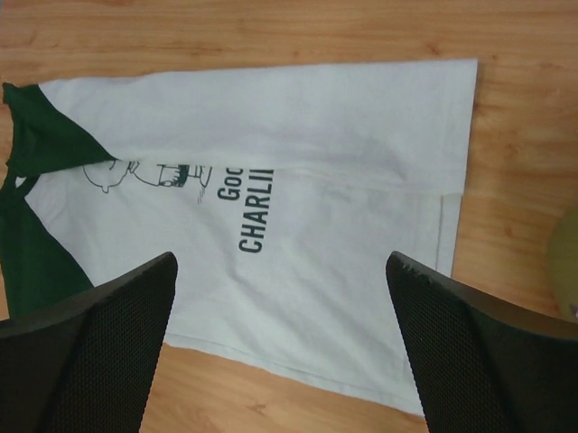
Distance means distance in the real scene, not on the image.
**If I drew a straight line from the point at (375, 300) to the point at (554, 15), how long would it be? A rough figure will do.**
32 cm.

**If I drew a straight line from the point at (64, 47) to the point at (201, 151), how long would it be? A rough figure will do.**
32 cm.

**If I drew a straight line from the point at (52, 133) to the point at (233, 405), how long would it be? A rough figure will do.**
45 cm.

